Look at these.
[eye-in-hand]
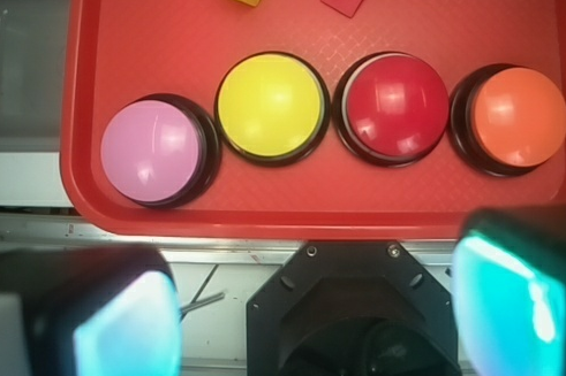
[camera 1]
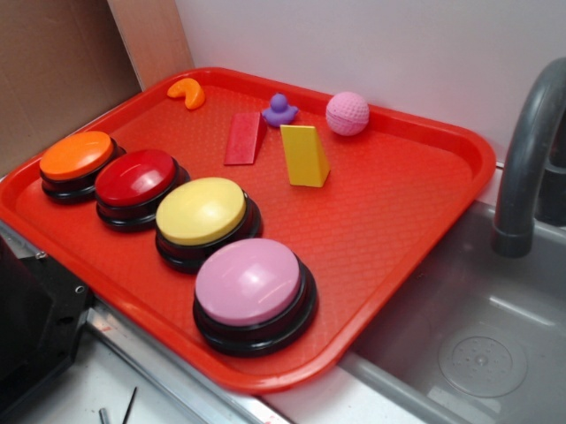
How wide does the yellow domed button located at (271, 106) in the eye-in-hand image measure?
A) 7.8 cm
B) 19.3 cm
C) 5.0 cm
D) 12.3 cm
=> A) 7.8 cm
